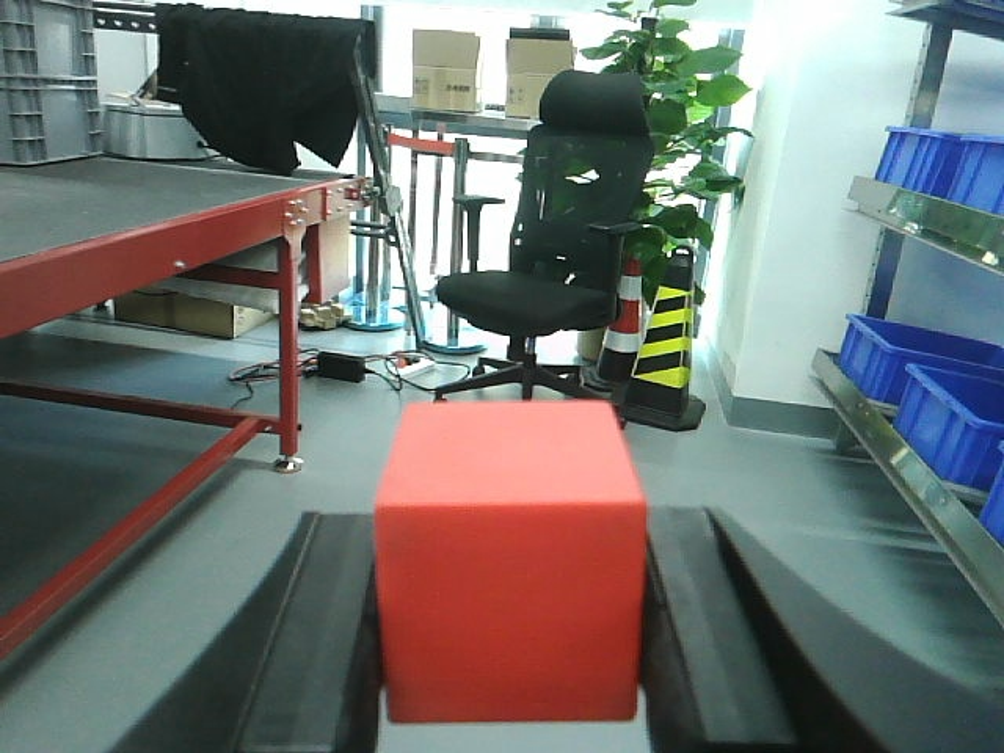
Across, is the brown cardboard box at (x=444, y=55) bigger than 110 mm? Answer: Yes
